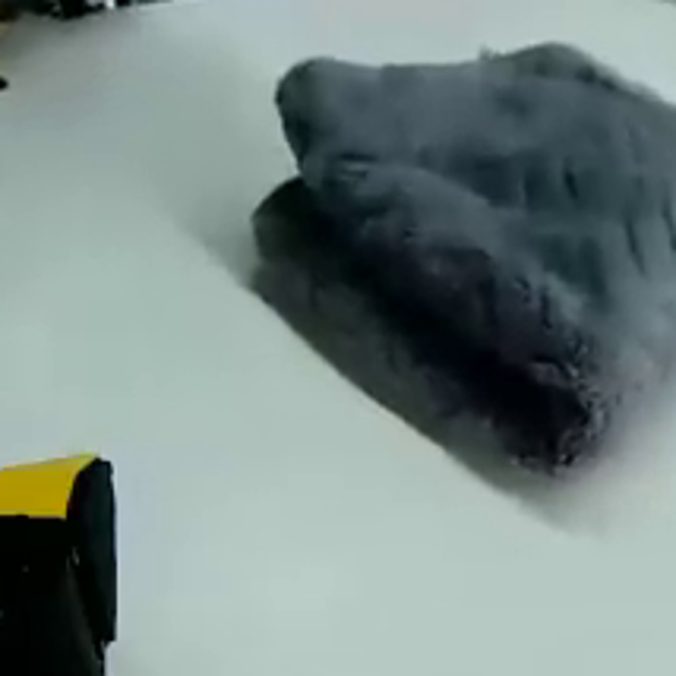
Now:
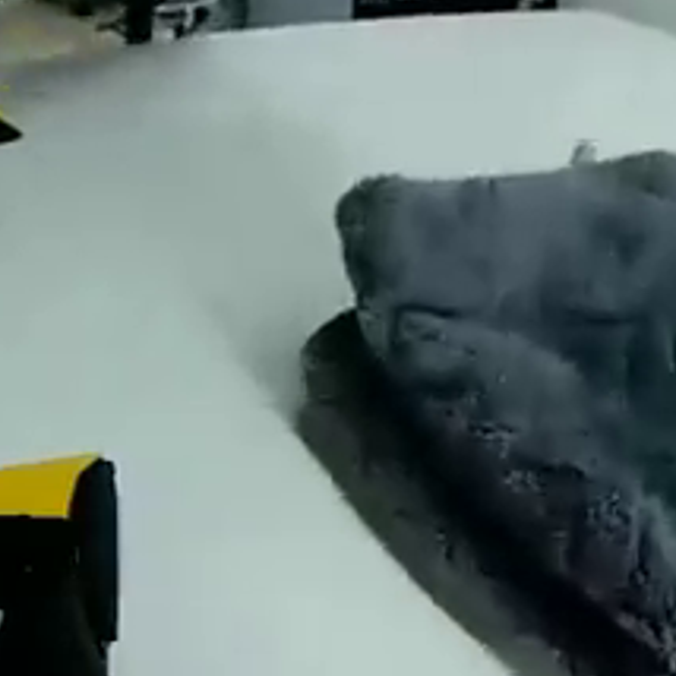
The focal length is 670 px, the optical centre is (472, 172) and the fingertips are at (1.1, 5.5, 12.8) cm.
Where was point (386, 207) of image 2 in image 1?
[318, 82]
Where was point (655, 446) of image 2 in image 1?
[549, 235]
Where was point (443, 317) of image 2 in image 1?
[371, 162]
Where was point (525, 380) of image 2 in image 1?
[441, 199]
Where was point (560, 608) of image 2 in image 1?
[484, 376]
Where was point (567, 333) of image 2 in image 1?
[474, 171]
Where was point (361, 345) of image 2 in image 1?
[304, 195]
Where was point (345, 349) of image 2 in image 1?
[291, 205]
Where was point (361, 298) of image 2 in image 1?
[301, 159]
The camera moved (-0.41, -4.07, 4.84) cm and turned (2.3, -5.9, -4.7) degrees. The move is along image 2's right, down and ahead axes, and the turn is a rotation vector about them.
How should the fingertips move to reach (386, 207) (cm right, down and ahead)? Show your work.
Same point in image 1: (318, 82)
Lens distortion: small
Corrected for the turn = (318, 82) rotated by (-2.3, 5.9, 4.7) degrees = (396, 101)
Disparity in y = 101 - 207 = -106 px
Pixels from centre = 101 - 172 = -71 px
Depth = (focal length * move down - pixels from centre * move ahead) / disparity = (670 * (-4.07) - (-71) * 4.84) / (-106) = (-2726.9 - (-343.64)) / (-106) = -2383.26 / (-106) = 22.5 cm
Right of the camera = (x - centre x) * depth / focal length = (386 - 472) * 22.5 / 670 = -2.9 cm
Down from the camera = (y - centre y) * depth / focal length = (207 - 172) * 22.5 / 670 = 1.2 cm
From the fingertips = (right, down, depth) - fingertips = (-2.9, 1.2, 22.5) - (1.1, 5.5, 12.8) = (-4.0, -4.3, 9.7) cm
Would the fingertips close on that exact spot? no
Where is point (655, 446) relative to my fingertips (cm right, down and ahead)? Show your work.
Same point in image 1: (549, 235)
Lens distortion: too large to triangulate
Estimated depth ~ 16.5 cm
Right of the camera ~ 4.9 cm
Down from the camera ~ 7.4 cm
From the fingertips = (right, down, depth) - fingertips = (4.9, 7.4, 16.5) - (1.1, 5.5, 12.8) = (3.8, 1.9, 3.7) cm
Would the fingertips close on that exact spot? no
